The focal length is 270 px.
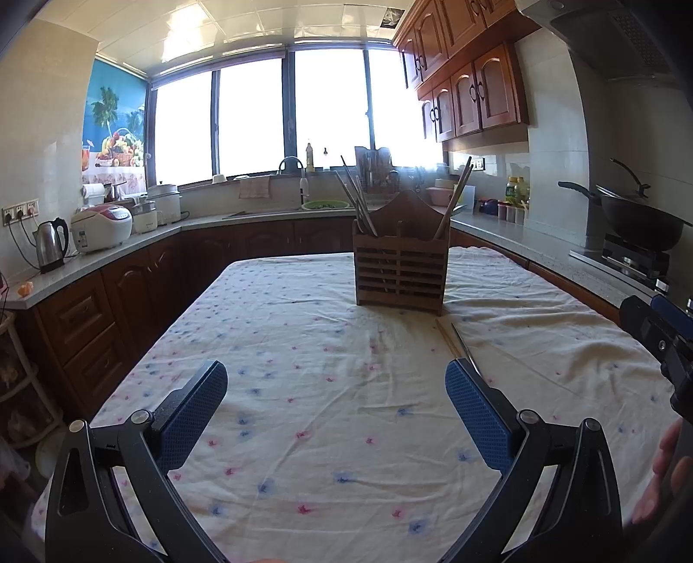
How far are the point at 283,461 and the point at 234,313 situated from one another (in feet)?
0.942

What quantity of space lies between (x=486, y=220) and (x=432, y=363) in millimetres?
1025

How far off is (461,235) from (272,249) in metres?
1.004

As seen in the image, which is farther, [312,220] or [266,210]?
[266,210]

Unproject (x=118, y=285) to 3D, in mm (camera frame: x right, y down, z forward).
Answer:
(-909, 3, 866)

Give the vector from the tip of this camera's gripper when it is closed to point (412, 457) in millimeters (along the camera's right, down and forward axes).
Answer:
(62, 99, 38)

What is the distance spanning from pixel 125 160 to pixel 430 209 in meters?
2.316

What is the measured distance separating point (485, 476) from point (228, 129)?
8.138ft

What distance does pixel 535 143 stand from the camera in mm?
740

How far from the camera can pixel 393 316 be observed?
39.4 centimetres

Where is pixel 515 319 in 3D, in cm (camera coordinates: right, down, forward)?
(28.3, 5.5, 34.5)

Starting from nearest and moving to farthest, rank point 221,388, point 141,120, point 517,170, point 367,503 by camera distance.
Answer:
point 221,388, point 367,503, point 517,170, point 141,120

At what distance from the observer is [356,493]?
0.470ft

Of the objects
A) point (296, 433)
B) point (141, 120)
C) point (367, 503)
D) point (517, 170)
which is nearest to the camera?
point (367, 503)

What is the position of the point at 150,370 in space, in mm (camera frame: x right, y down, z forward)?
(-231, 108, 269)

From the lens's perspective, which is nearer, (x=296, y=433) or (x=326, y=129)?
(x=296, y=433)

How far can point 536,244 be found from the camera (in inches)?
24.08

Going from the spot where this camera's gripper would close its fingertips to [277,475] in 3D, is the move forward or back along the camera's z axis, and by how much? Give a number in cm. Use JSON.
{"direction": "forward", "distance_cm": 2.8}

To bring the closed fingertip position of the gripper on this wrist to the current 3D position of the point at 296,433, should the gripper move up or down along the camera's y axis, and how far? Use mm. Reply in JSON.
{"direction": "down", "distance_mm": 91}

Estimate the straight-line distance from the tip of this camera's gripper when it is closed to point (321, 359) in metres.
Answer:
0.180

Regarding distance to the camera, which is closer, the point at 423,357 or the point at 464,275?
the point at 423,357

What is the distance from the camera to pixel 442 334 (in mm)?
336

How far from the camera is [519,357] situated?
0.868 ft

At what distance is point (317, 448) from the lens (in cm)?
18.5

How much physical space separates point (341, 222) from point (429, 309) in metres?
1.130

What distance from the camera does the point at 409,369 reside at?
27.5 cm

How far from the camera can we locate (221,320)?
39.6 cm
